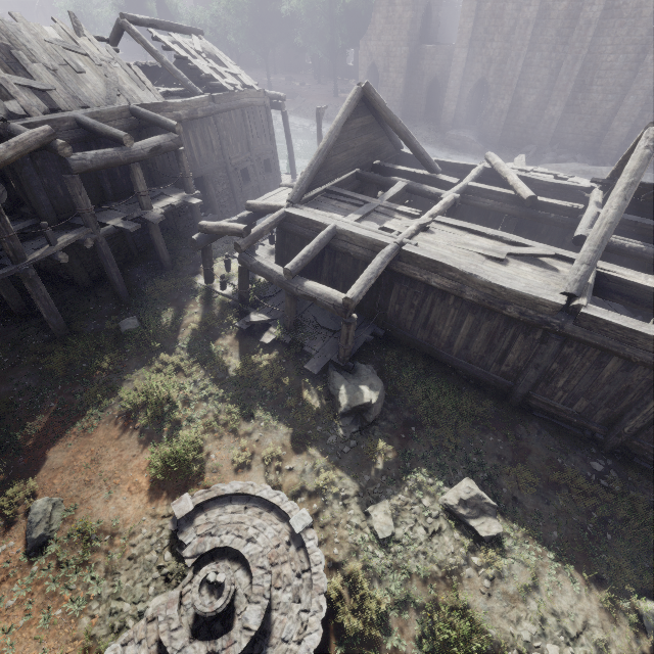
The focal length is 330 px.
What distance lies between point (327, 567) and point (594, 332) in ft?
26.5

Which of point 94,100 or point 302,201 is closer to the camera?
point 302,201

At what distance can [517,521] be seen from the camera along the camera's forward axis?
7719 mm

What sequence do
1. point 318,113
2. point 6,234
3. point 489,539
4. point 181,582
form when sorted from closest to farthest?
point 181,582 < point 489,539 < point 6,234 < point 318,113

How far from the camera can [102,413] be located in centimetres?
945

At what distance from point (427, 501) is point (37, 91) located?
1880 centimetres

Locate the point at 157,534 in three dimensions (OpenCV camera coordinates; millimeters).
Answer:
(-3812, 4688, 7371)

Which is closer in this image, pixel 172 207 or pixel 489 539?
pixel 489 539

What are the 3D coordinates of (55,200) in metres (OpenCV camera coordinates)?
(-9.95, -4.63, 11.99)

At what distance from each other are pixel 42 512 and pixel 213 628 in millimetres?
4673

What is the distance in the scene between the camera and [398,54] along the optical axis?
3306 cm

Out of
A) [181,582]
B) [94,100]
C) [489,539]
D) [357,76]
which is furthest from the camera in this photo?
[357,76]

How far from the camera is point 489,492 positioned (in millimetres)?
8180

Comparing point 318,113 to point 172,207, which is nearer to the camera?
point 172,207

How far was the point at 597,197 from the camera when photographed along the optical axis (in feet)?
40.6

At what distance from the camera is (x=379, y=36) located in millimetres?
33250

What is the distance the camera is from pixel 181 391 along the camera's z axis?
1007 cm

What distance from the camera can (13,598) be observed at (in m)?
6.48

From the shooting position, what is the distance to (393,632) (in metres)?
6.26

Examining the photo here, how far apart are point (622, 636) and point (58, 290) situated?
1981 centimetres

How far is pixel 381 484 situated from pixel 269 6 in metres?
52.5

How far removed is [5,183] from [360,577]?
17346 millimetres

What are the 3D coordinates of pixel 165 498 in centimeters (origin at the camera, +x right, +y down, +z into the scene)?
(-393, 415, 793)
